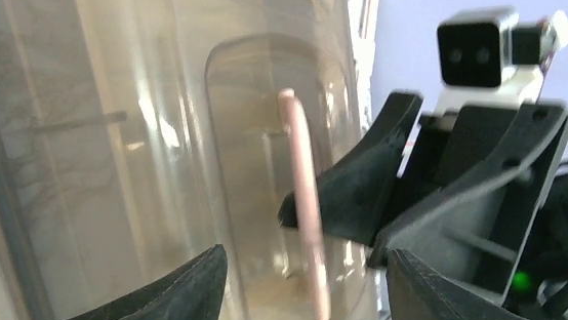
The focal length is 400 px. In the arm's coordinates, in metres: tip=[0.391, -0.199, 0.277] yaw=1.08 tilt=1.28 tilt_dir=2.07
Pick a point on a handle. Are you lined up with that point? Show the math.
Handle: pixel (302, 213)
Spot straight below the gripper: (215, 255)
Gap right in the picture ≈ 0.035 m
Gap up in the picture ≈ 0.019 m
Picture right, in the arm's axes = (cos(yaw), sin(yaw)) = (cos(1.08), sin(1.08)) = (0.471, 0.882)
Picture up, in the arm's axes = (-sin(yaw), cos(yaw)) = (-0.882, 0.471)
Move = gap right * picture right + gap up * picture up = 0.035 * (0.471, 0.882) + 0.019 * (-0.882, 0.471) = (0.000, 0.040) m
Goal = tip + move = (0.391, -0.199) + (0.000, 0.040) = (0.391, -0.159) m
Distance to move = sqrt(0.000^2 + 0.040^2) = 0.040 m
Lined up (within 0.02 m)? 0.040 >= 0.02, so no
